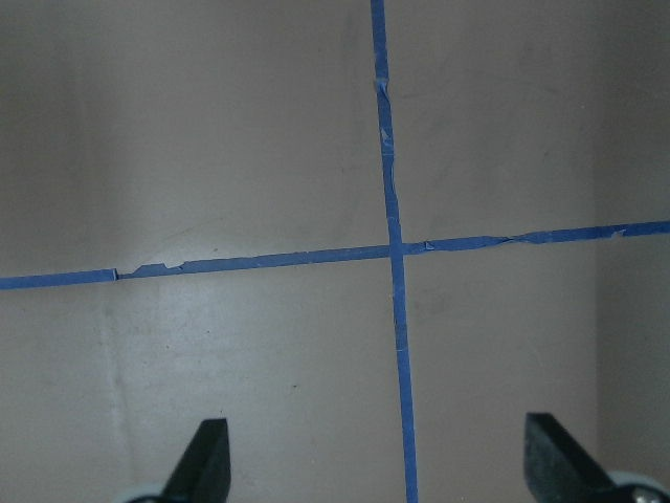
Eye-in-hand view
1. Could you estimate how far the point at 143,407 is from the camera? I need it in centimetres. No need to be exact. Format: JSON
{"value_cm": 42}
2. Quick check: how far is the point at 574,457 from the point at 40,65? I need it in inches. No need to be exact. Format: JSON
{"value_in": 17}
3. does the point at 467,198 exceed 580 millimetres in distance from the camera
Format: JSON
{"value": false}
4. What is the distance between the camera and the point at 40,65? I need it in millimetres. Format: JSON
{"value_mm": 380}
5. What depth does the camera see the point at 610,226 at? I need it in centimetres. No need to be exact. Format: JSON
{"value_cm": 39}
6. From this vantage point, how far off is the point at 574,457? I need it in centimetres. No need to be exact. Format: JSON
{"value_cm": 12}
